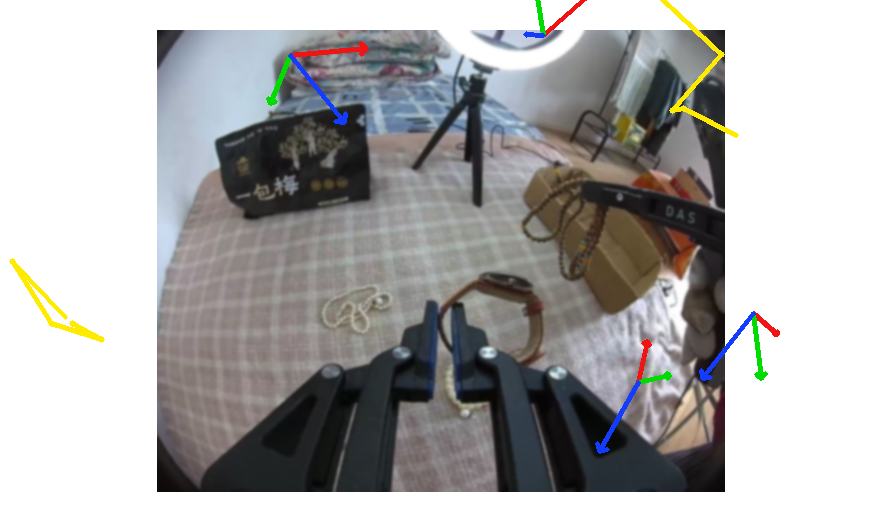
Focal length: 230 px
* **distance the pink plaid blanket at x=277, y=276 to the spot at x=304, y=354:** 0.106 m
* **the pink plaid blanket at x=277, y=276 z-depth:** 0.226 m
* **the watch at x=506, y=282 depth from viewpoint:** 0.117 m
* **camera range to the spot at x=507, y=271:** 0.282 m
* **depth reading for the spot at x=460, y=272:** 0.272 m
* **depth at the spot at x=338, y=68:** 0.616 m
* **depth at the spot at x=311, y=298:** 0.222 m
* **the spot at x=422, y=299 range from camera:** 0.245 m
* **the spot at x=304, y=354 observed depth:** 0.186 m
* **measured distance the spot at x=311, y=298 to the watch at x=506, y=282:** 0.210 m
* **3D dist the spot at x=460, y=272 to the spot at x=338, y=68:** 0.998 m
